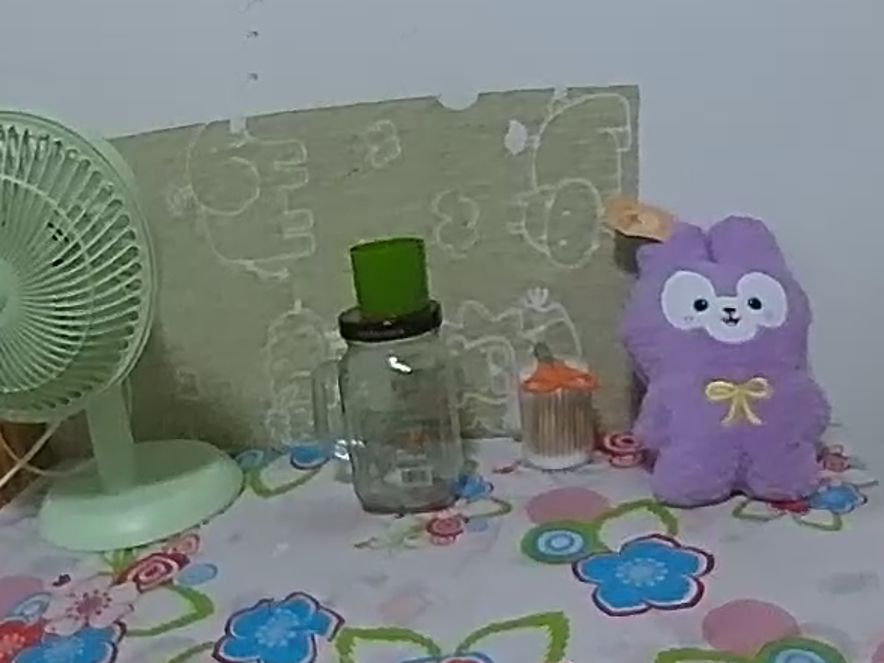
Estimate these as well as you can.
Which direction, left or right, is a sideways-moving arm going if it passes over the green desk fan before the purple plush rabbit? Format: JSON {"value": "right"}
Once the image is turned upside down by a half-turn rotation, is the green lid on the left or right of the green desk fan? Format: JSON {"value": "left"}
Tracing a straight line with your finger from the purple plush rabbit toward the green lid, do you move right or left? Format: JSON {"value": "left"}
